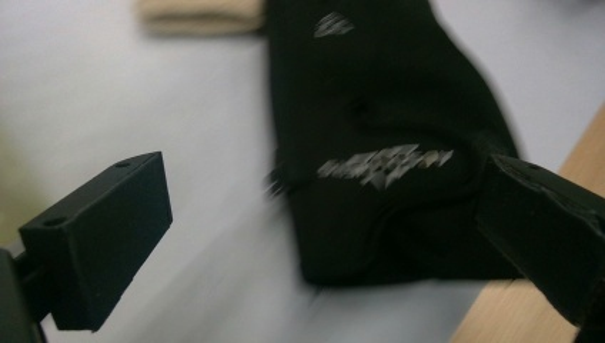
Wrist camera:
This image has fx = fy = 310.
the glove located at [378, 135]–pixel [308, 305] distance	0.076 m
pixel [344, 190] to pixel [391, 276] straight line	0.035 m
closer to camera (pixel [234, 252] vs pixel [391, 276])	pixel [391, 276]
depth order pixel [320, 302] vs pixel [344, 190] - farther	pixel [320, 302]
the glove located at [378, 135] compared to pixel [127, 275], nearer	pixel [127, 275]
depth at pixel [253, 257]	0.135 m
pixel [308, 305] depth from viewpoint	0.130 m
